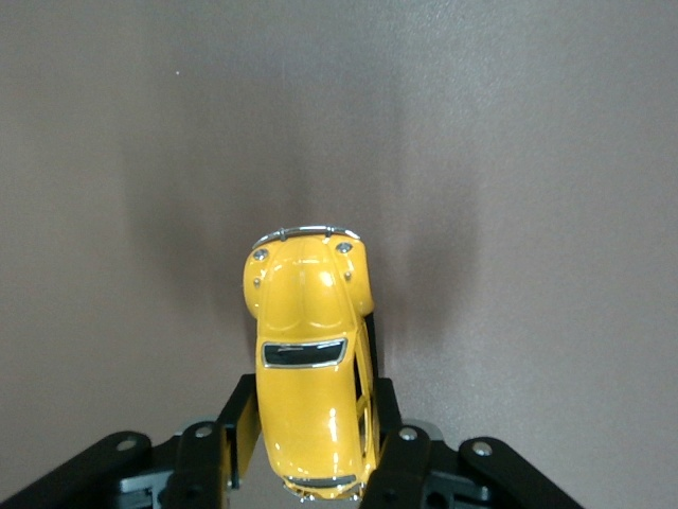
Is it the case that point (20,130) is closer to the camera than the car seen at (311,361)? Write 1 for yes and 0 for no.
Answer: 0
